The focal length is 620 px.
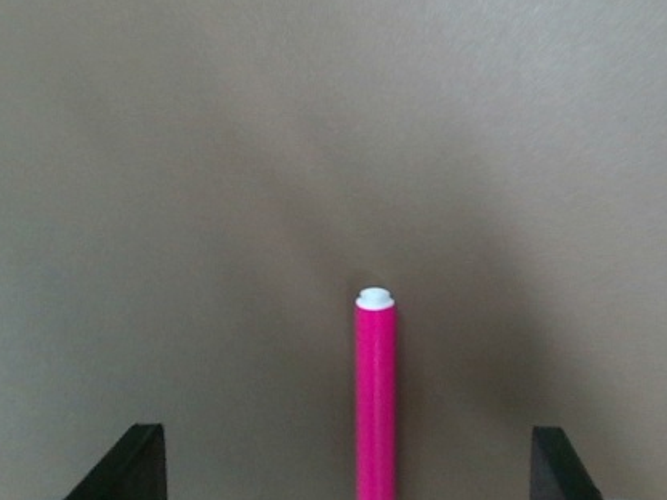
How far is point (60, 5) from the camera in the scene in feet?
0.86

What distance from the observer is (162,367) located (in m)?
0.29

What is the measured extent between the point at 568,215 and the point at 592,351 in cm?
5.6

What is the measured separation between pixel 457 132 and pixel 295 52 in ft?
0.23

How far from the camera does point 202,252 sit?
0.27 meters

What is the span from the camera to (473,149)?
0.24m

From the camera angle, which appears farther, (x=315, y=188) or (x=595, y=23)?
(x=315, y=188)

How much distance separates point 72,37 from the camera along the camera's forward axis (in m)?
0.27

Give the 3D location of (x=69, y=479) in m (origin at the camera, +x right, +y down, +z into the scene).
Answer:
(-0.124, 0.108, 0.312)

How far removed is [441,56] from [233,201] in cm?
10.4

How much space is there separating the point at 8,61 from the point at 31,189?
5.6 cm

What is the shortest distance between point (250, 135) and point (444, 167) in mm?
80

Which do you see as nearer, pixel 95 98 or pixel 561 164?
pixel 561 164

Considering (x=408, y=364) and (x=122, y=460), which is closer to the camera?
(x=122, y=460)

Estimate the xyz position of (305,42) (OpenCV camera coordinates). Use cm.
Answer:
(-1.1, -8.2, 24.2)

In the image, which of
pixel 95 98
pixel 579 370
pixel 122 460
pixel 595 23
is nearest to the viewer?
pixel 122 460

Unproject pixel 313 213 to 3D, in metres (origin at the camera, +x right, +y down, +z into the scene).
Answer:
(-0.008, -0.015, 0.257)

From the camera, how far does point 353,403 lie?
10.65 inches

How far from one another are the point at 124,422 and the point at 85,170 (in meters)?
0.12

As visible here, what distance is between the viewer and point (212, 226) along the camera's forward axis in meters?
0.27

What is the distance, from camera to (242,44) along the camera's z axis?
248 millimetres

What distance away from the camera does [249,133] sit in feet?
0.84

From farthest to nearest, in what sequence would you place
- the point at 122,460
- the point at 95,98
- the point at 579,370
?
the point at 95,98, the point at 579,370, the point at 122,460
